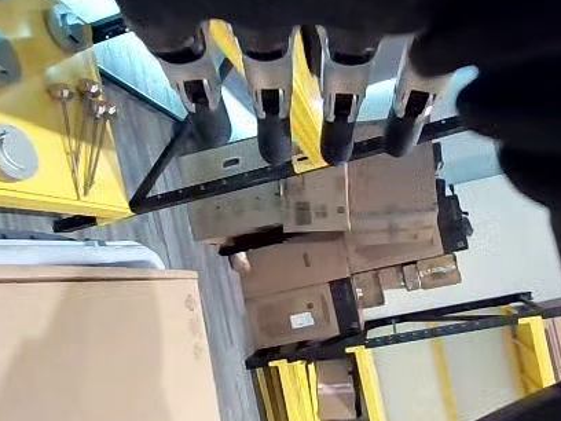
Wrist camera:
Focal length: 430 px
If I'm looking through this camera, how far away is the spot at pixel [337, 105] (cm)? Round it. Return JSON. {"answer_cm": 15}
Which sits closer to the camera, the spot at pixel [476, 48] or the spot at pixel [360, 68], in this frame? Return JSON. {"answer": "spot at pixel [476, 48]"}
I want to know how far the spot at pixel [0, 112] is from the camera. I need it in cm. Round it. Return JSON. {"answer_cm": 67}
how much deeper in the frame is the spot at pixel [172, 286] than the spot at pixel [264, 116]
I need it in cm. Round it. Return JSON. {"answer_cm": 29}
